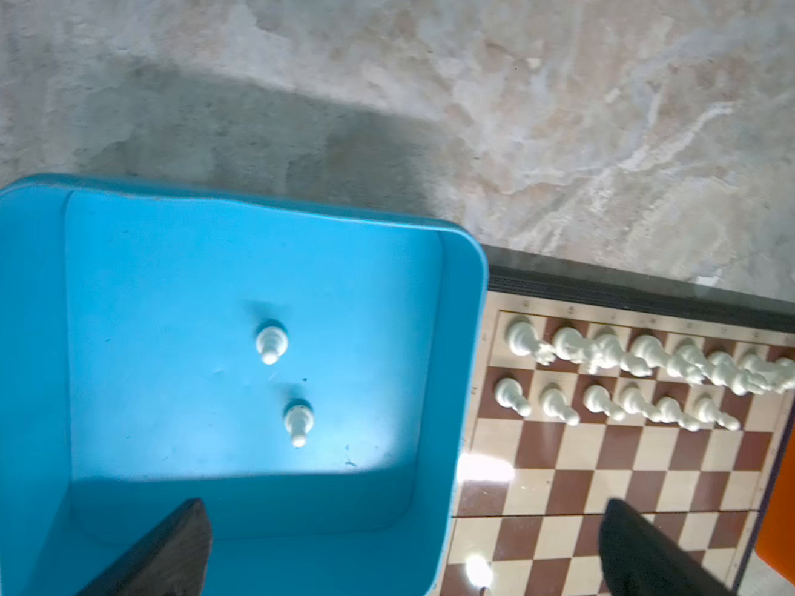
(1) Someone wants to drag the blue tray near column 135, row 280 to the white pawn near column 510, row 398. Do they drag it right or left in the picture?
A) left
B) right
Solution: B
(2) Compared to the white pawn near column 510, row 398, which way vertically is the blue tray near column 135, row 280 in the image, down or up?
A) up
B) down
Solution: A
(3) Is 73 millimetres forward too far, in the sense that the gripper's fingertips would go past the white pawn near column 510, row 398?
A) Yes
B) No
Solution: B
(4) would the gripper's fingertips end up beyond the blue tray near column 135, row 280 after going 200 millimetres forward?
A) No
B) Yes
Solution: B
